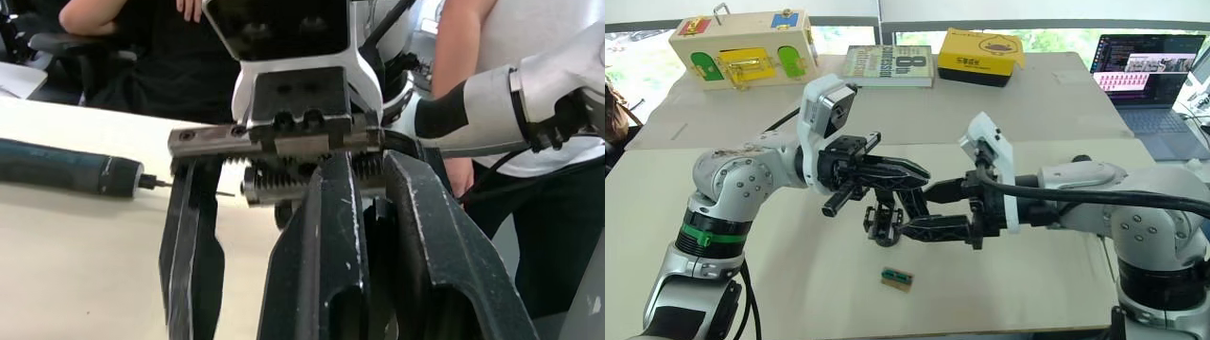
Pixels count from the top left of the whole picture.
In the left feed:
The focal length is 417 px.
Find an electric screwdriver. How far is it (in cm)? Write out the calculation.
Location: (64, 170)
Opposite edges: (81, 192), (87, 152)
Apparent size = sqrt((87 - 81)^2 + (192 - 152)^2) = 40 px
Physical size ≈ 3.7 cm
Distance = focal length * physical size / apparent size = 417 * 3.7 / 40 = 38.6 cm
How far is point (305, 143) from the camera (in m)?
0.14
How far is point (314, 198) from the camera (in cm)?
7.2
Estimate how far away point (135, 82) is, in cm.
99.6
